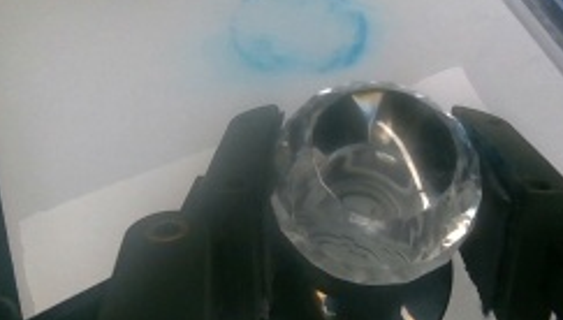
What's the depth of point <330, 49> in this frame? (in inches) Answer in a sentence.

The estimated depth of point <330, 49> from the camera is 6.8 inches.

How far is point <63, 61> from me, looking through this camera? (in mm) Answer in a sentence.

The distance from the camera to point <63, 61> is 175 millimetres.

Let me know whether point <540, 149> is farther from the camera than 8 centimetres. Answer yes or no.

Yes.

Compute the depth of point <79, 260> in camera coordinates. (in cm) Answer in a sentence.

Point <79, 260> sits 14.4 centimetres from the camera.

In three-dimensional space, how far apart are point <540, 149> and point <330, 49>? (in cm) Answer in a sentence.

The 3D distance between point <540, 149> and point <330, 49> comes to 7.7 centimetres.

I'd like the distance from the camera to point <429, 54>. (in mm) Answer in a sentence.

From the viewpoint of this photo, point <429, 54> is 171 millimetres away.

